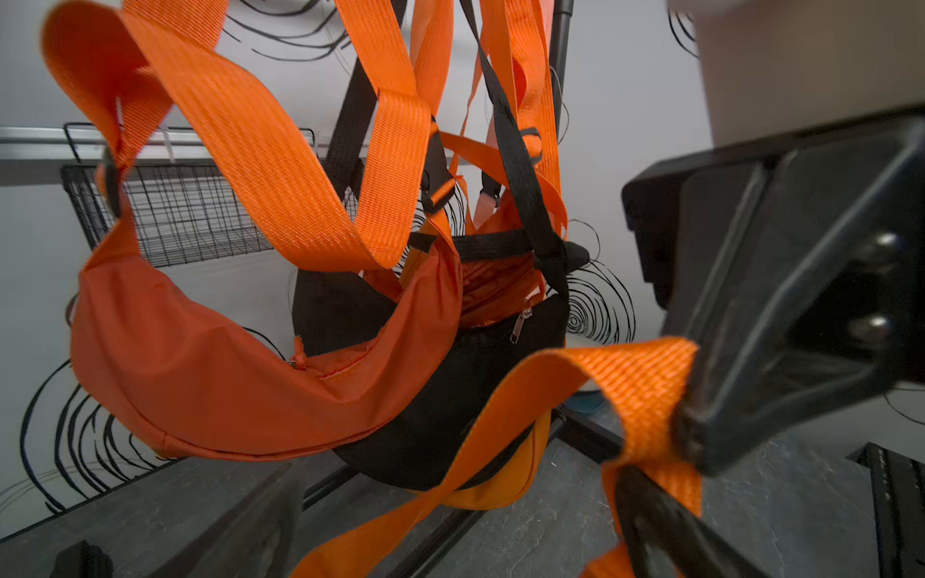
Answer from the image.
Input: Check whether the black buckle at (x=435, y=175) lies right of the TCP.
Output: nope
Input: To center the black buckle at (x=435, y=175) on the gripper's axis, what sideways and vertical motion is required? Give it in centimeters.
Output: left by 2.0cm and up by 4.8cm
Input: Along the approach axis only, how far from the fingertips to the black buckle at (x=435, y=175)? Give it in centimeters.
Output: 21.9cm
